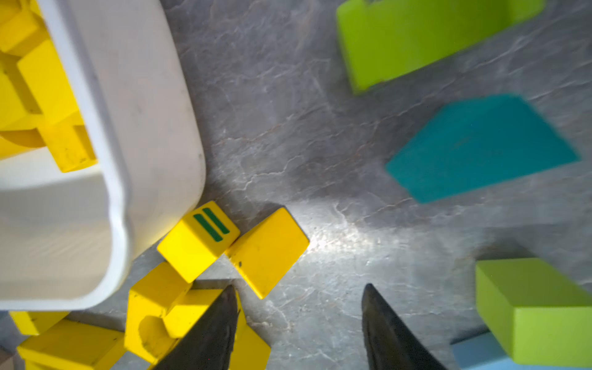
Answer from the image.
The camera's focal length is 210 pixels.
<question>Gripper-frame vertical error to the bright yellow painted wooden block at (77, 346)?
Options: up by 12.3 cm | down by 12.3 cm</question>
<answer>down by 12.3 cm</answer>
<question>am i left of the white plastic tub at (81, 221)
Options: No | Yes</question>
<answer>No</answer>
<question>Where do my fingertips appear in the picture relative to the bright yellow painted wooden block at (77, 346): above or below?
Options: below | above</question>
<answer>above</answer>
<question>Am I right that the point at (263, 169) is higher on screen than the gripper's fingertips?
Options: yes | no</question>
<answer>yes</answer>
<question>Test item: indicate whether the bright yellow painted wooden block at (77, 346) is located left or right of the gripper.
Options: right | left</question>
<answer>left</answer>
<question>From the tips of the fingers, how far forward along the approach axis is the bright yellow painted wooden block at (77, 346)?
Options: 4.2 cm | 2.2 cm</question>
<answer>4.2 cm</answer>
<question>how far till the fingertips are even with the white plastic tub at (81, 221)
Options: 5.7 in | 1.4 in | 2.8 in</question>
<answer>2.8 in</answer>
